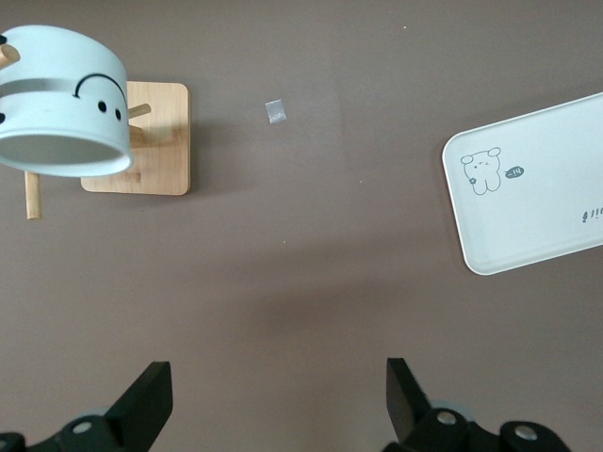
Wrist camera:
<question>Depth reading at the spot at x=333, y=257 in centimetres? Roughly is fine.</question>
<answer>Roughly 56 centimeters</answer>
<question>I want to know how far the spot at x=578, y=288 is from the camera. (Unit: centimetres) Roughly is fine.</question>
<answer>Roughly 57 centimeters</answer>
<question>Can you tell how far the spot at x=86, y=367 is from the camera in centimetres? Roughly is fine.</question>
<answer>Roughly 60 centimeters</answer>
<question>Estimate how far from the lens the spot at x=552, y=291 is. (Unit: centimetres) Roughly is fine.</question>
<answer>Roughly 57 centimeters</answer>
